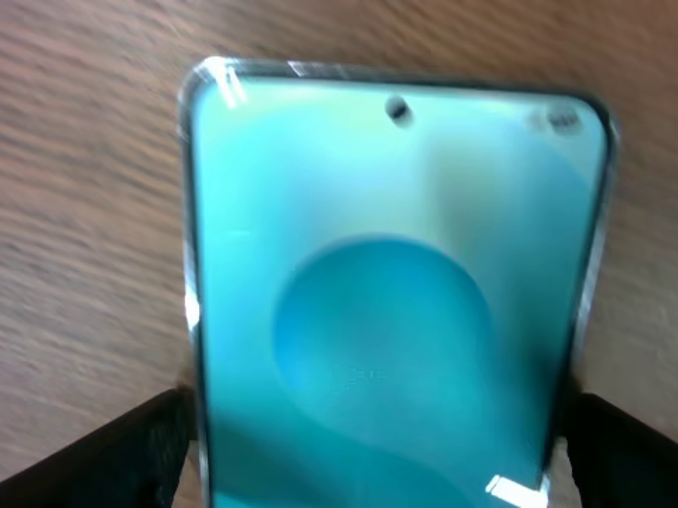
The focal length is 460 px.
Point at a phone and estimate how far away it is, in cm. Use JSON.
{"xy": [396, 192], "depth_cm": 8.0}
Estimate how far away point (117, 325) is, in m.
0.092
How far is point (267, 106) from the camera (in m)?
0.077
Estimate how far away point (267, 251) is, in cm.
8.3
